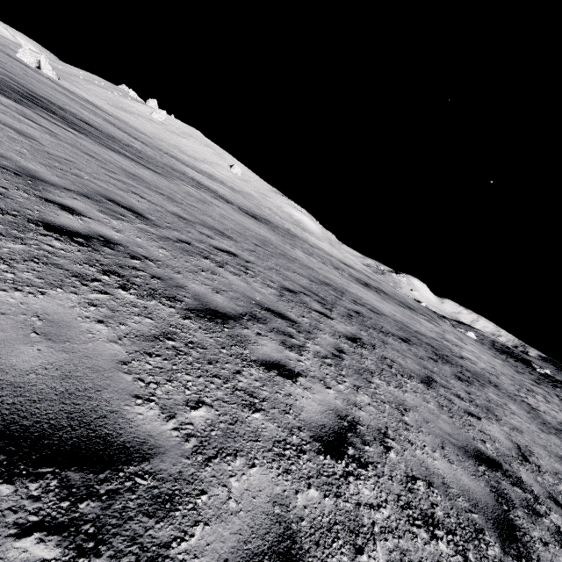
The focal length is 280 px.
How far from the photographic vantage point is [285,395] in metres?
3.06

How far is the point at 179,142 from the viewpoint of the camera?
69.9 meters

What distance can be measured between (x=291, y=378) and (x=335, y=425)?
2.33 feet

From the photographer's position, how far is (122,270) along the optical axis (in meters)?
3.59

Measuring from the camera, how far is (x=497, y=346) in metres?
76.1

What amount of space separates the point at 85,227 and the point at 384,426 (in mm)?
5015

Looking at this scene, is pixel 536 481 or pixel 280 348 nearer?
pixel 280 348

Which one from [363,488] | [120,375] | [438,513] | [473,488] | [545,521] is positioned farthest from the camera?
[545,521]

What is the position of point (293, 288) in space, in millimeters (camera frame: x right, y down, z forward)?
(378, 221, 8336)

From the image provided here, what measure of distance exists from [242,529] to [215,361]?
151cm

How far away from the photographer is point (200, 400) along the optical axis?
7.59ft

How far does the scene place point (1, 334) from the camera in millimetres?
1873

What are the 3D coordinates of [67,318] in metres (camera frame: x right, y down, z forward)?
(-1.77, 0.31, 2.32)

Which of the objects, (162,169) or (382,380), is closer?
(382,380)

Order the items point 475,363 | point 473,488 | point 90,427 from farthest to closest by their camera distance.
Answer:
point 475,363, point 473,488, point 90,427

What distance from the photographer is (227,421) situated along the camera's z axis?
2268 mm

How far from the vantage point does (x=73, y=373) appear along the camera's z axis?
190 centimetres

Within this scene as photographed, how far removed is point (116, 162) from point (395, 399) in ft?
42.9

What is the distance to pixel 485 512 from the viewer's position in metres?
3.15

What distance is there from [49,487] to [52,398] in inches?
21.2

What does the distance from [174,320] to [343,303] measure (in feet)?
28.0

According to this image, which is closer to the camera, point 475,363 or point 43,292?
point 43,292

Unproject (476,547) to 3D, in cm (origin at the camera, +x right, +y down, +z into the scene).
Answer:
(177, 242, 255)
